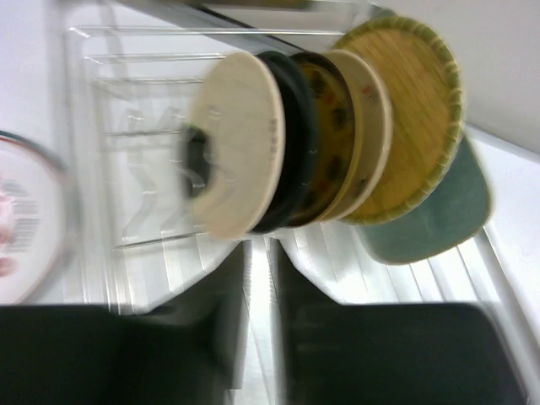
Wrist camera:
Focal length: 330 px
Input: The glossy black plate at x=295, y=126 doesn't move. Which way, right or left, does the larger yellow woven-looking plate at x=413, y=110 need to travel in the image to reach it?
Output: left
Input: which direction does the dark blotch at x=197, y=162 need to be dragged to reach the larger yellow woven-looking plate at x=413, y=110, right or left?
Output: right
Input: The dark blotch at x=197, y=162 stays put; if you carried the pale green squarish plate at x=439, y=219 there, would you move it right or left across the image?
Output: left
